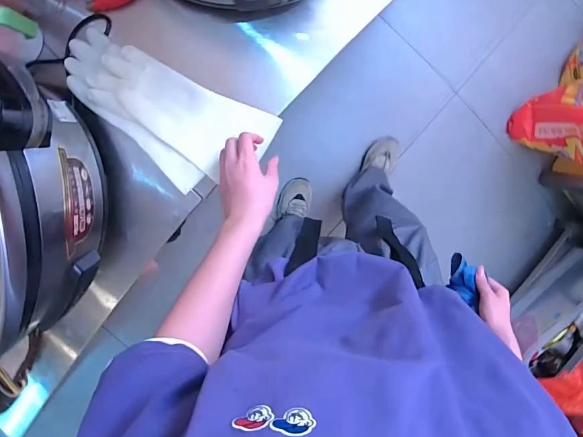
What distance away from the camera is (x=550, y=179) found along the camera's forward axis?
1.438 meters

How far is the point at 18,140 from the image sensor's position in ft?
1.196

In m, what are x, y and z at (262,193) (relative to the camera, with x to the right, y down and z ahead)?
(-0.039, -0.033, 0.555)

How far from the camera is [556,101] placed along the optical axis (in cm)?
115.6

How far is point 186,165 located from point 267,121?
5.82 inches

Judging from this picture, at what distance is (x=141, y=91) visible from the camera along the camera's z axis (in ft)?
1.971

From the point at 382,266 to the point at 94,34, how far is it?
1.876 feet

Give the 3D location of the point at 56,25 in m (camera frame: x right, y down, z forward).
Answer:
(-0.424, -0.328, 0.589)

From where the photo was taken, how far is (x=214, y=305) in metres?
0.456

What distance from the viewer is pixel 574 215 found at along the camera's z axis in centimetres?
140.8

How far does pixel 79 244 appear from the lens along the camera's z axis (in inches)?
20.26

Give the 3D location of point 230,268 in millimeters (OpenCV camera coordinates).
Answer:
(-74, 60, 495)

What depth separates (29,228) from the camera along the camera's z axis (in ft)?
1.237

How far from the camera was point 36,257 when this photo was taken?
0.390m
